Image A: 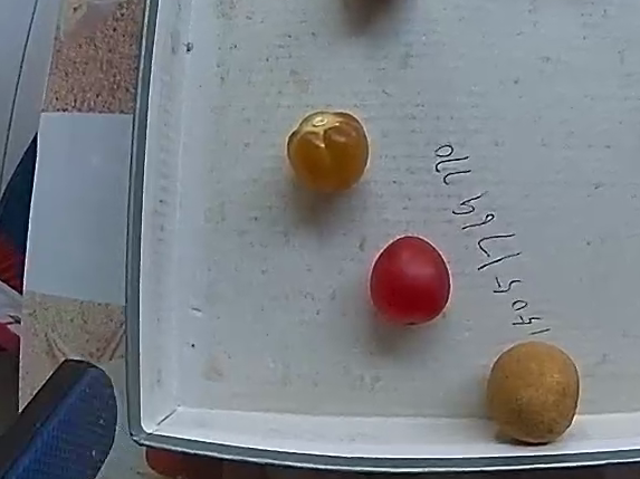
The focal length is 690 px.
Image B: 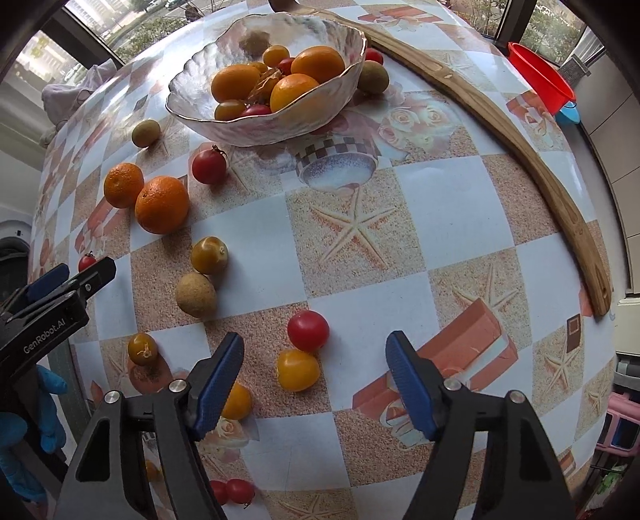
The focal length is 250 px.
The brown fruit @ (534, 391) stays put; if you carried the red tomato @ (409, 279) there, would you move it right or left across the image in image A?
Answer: Right
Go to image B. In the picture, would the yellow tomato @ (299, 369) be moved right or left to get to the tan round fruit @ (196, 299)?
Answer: Left
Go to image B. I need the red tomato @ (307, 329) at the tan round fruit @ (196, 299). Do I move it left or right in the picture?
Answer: Left
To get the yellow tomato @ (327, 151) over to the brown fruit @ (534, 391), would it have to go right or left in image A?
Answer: Right
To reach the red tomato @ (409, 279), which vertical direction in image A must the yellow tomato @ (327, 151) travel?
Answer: Down
